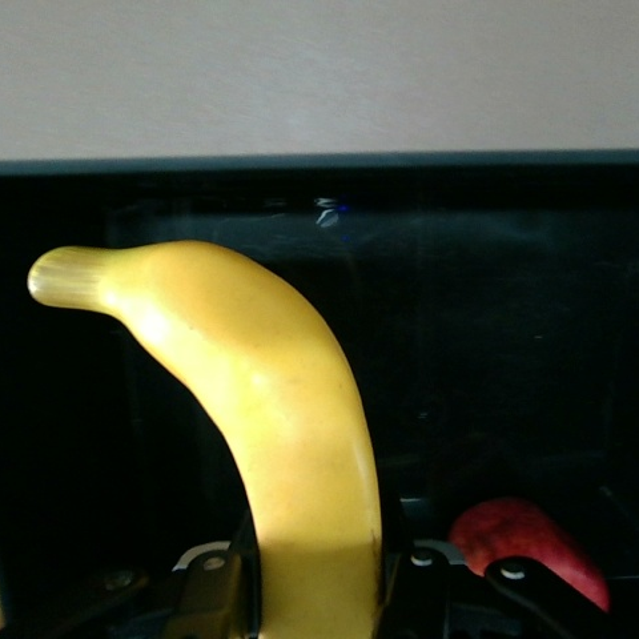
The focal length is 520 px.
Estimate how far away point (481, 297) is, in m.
0.252
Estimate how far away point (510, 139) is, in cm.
23.3
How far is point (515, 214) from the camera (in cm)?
24.2
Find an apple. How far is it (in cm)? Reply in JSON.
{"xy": [506, 526], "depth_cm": 24.4}
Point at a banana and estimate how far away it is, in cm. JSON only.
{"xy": [257, 356], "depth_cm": 12.0}
